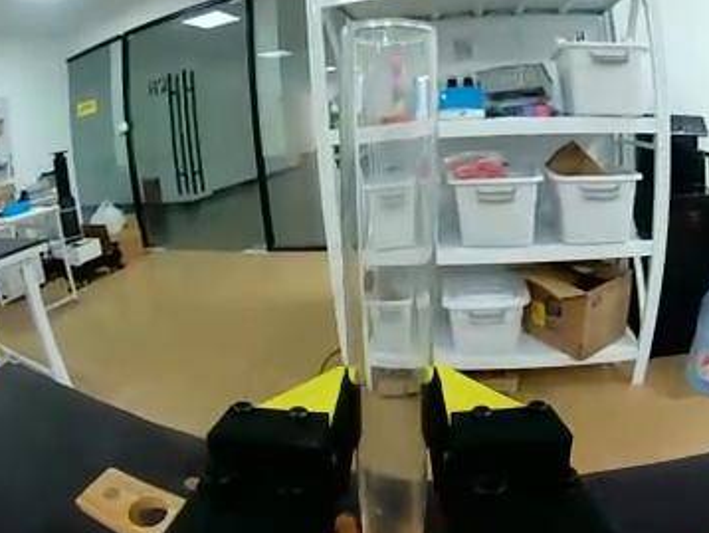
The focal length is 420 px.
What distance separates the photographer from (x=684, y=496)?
0.627 ft

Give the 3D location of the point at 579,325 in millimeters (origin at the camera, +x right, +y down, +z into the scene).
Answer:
(754, 221, 1274)

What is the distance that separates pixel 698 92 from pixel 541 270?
111.3 centimetres

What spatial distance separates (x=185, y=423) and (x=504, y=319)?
51.19 inches

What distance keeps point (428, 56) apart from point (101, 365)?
2407 mm

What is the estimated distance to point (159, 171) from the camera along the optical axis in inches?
149.14

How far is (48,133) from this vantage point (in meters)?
3.90

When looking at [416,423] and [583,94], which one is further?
[583,94]

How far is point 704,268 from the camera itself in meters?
1.24

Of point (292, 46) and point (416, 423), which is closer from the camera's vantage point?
point (416, 423)

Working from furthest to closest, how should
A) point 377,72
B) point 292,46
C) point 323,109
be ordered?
point 292,46 → point 323,109 → point 377,72

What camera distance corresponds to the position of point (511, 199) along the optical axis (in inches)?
47.84

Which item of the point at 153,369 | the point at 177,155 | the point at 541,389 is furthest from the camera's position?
the point at 177,155

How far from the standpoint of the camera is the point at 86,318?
250.2 centimetres

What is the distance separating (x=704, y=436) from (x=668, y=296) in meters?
0.61

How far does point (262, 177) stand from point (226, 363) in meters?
1.97

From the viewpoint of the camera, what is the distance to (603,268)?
136.9cm

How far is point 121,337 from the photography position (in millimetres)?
2239

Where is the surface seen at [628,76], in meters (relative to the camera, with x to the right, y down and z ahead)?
(0.815, -0.558, 0.962)

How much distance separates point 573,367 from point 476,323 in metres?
0.53

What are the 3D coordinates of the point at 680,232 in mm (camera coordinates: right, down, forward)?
(1226, -94, 1236)

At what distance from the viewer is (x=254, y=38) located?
3104 millimetres

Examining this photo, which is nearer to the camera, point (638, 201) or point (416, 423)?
point (416, 423)
